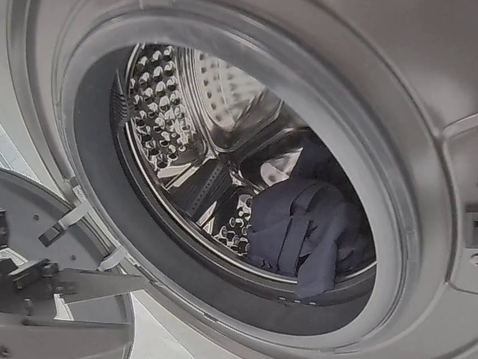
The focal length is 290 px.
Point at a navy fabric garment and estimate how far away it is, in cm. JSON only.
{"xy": [305, 232], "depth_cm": 36.2}
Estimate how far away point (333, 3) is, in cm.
8.6
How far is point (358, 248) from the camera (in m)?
0.296
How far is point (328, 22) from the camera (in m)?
0.092
